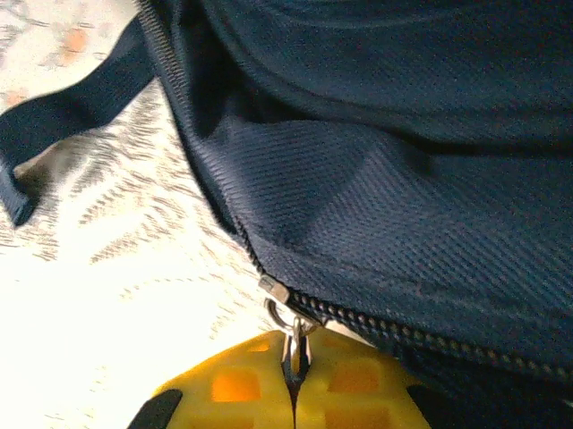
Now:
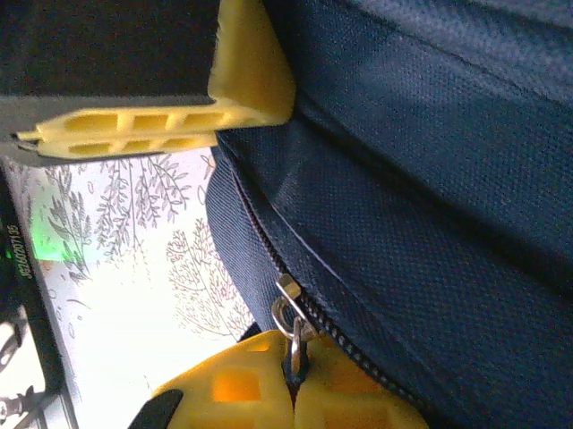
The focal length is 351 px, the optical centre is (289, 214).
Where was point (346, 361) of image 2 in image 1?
on the gripper
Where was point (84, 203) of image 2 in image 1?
out of view
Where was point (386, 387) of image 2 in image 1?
on the gripper
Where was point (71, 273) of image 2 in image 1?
out of view
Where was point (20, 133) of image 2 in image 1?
out of view
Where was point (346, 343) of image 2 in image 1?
on the gripper
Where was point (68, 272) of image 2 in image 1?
out of view
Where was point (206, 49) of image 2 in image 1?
out of view
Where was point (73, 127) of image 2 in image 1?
out of view
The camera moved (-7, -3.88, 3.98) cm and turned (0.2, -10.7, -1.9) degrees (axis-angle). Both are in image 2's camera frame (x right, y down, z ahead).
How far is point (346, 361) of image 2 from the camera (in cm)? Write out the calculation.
Same point in image 1: it moves with the camera, so can't triangulate
Estimated depth ≈ 7.2 cm
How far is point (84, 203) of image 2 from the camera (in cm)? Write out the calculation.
Same point in image 1: out of view, so can't triangulate
Estimated depth ≈ 20.9 cm
